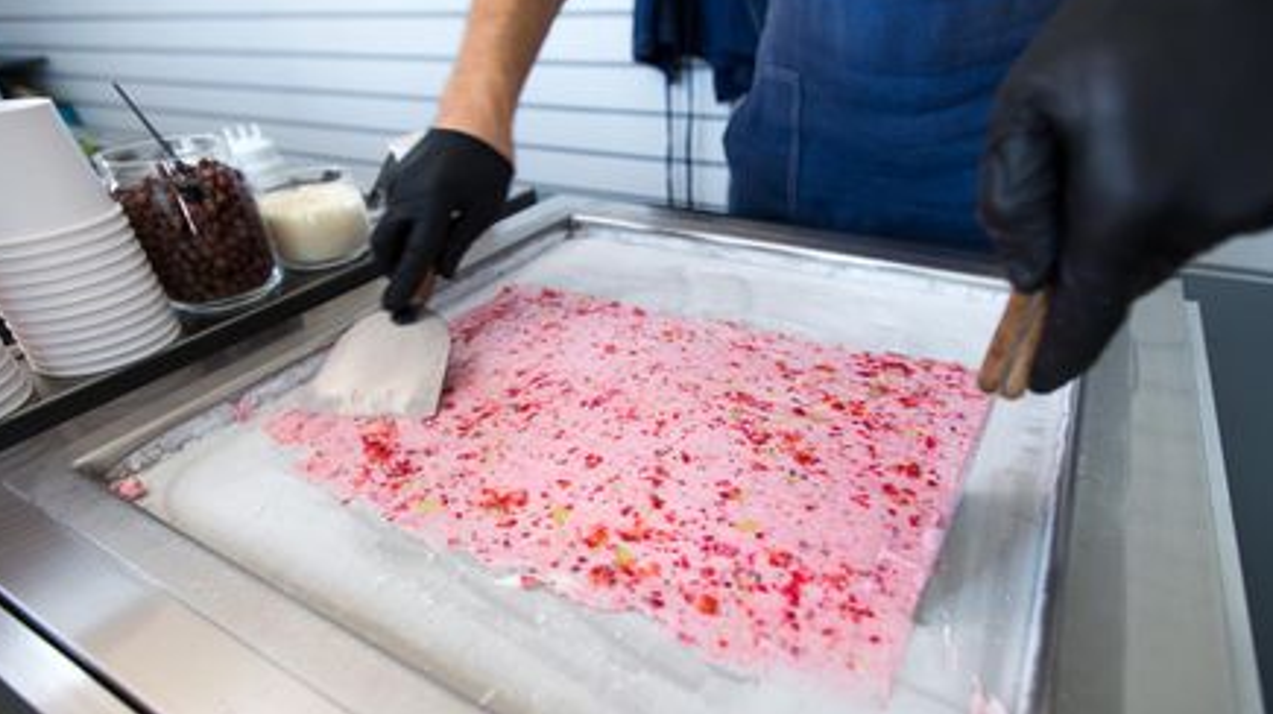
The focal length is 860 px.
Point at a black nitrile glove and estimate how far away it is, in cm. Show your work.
Pixel: (434, 209)
Edges: (384, 305), (478, 138)
Size in pixels = √((478 − 384)² + (305 − 138)²) = 192 px
Actual size ≈ 13.5 cm
Distance from the camera = focal length × actual size / size in pixels = 860 × 13.5 / 192 = 60.5 cm
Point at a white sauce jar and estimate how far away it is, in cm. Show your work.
Pixel: (314, 218)
Edges: (261, 206), (370, 232)
Size in pixels = √((370 − 261)² + (232 − 206)²) = 112 px
Actual size ≈ 9.4 cm
Distance from the camera = focal length × actual size / size in pixels = 860 × 9.4 / 112 = 72.2 cm
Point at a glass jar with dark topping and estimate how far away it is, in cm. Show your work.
Pixel: (194, 220)
Edges: (136, 144), (250, 299)
Size in pixels = √((250 − 136)² + (299 − 144)²) = 192 px
Actual size ≈ 14.2 cm
Distance from the camera = focal length × actual size / size in pixels = 860 × 14.2 / 192 = 63.6 cm
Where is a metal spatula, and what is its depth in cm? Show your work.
Pixel: (387, 364)
Edges: (323, 402), (449, 329)
Size in pixels = √((449 − 323)² + (402 − 329)²) = 146 px
Actual size ≈ 9.8 cm
Distance from the camera = focal length × actual size / size in pixels = 860 × 9.8 / 146 = 57.7 cm
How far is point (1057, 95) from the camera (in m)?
0.34
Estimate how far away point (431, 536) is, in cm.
48.3
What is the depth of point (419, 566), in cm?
46.7
